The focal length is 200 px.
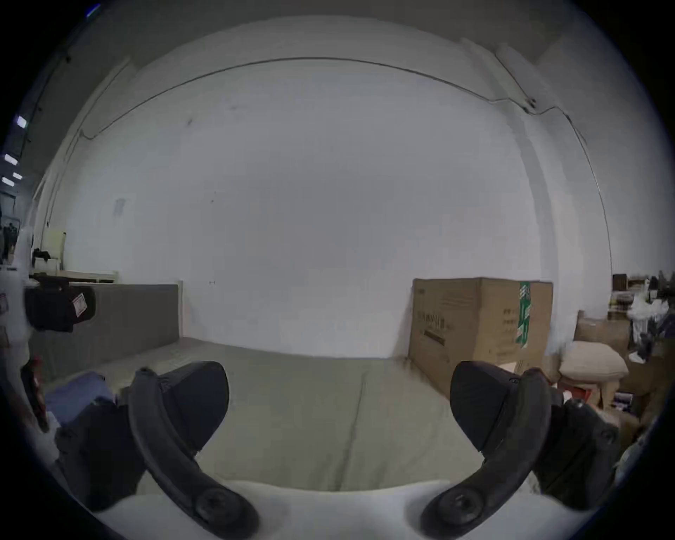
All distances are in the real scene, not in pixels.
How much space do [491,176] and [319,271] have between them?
1.579 meters

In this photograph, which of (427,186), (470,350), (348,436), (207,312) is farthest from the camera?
(427,186)

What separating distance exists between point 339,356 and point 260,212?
100.0cm

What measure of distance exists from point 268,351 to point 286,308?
293 mm

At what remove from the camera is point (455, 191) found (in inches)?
46.94

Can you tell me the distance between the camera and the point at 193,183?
3.741 ft

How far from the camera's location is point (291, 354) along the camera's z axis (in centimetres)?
110.0

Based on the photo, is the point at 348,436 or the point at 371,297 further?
the point at 371,297

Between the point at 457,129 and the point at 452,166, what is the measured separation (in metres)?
0.467

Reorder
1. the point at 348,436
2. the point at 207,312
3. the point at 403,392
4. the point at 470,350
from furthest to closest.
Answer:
the point at 207,312, the point at 403,392, the point at 470,350, the point at 348,436

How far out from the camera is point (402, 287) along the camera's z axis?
1163 millimetres

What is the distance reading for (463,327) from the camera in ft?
2.096

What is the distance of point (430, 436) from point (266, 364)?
803 mm

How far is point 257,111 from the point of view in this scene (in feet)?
3.919

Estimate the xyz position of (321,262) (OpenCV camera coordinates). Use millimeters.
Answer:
(-90, -48, 1151)

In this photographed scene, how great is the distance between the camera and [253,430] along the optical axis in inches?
16.22

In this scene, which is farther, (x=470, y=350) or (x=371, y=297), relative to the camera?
(x=371, y=297)

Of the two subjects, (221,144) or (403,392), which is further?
(221,144)

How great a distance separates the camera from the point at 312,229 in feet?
3.801

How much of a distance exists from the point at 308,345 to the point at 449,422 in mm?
850

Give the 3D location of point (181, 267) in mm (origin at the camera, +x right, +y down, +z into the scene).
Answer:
(-1073, -20, 1104)

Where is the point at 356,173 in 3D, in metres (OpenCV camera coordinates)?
(0.121, -0.626, 1.186)

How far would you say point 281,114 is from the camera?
1198 mm
